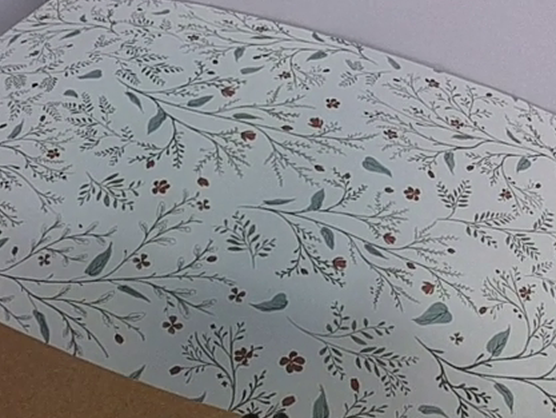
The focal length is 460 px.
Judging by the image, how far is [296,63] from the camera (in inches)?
21.18

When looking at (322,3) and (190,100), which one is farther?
(322,3)

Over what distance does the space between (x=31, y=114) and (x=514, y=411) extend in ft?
1.831

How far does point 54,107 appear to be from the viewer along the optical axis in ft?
1.532

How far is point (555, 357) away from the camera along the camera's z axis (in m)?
0.324

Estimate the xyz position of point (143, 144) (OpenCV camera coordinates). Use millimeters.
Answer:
(-135, -64, 439)

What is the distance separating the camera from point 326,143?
17.91 inches

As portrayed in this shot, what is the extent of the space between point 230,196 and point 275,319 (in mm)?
123

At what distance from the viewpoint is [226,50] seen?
21.51 inches

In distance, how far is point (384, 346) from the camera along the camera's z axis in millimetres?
328

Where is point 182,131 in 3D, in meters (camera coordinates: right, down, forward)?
(-0.098, -0.079, 0.452)

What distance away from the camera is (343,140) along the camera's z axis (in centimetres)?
45.8

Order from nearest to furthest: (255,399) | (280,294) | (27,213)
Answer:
1. (255,399)
2. (280,294)
3. (27,213)

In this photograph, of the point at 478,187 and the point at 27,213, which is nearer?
the point at 27,213

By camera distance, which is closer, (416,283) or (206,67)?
(416,283)

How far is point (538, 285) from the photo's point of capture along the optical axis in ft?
1.204

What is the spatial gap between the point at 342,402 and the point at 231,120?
298mm

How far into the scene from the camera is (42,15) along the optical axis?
601 millimetres

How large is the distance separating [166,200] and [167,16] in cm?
33.6

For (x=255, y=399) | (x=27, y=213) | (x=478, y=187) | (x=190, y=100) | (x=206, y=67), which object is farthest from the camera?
(x=206, y=67)

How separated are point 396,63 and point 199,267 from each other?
0.375 meters

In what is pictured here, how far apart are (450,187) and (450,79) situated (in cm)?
19.3

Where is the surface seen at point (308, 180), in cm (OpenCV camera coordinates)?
(2.8, -2.6, 42.2)
